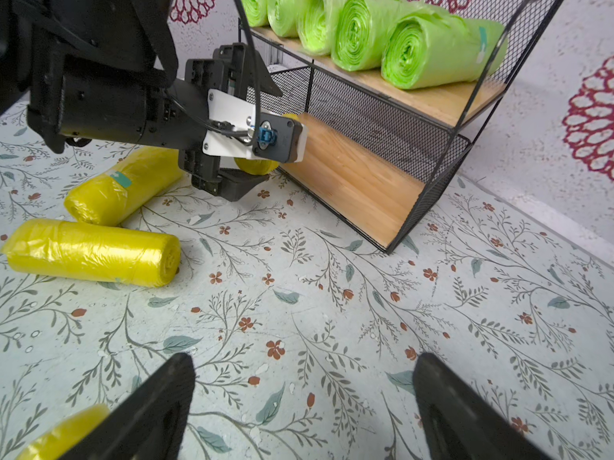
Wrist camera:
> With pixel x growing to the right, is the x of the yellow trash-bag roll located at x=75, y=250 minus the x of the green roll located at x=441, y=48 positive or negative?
negative
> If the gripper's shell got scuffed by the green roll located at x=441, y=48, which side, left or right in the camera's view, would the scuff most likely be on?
right
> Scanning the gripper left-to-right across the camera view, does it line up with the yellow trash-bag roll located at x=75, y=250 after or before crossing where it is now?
before
